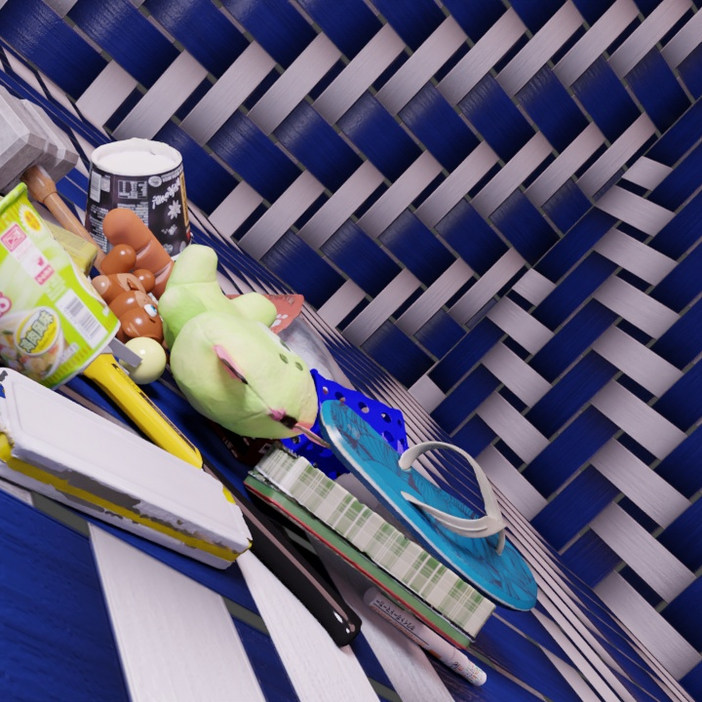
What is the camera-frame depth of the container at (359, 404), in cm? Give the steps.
Opposite edges: (281, 440), (408, 446)
Physical size across the line of sight ≈ 13.0 cm
Apparent size = √((408 − 281)² + (446 − 440)²) = 127 px
Focal length ≈ 890 px
Distance from the camera = focal length × physical size / apparent size = 890 × 13.0 / 127 = 91.1 cm
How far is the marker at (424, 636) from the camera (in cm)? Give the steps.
Opposite edges: (364, 592), (485, 682)
Physical size across the line of sight ≈ 13.0 cm
Apparent size = √((485 − 364)² + (682 − 592)²) = 151 px
Distance from the camera = focal length × physical size / apparent size = 890 × 13.0 / 151 = 76.6 cm
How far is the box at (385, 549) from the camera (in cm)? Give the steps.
Opposite edges: (261, 461), (480, 630)
Physical size across the line of sight ≈ 22.5 cm
Apparent size = √((480 − 261)² + (630 − 461)²) = 277 px
Distance from the camera = focal length × physical size / apparent size = 890 × 22.5 / 277 = 72.3 cm
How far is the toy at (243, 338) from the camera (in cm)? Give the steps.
Opposite edges: (207, 246), (240, 435)
Physical size across the line of sight ≈ 16.7 cm
Apparent size = √((240 − 207)² + (435 − 246)²) = 192 px
Distance from the camera = focal length × physical size / apparent size = 890 × 16.7 / 192 = 77.4 cm
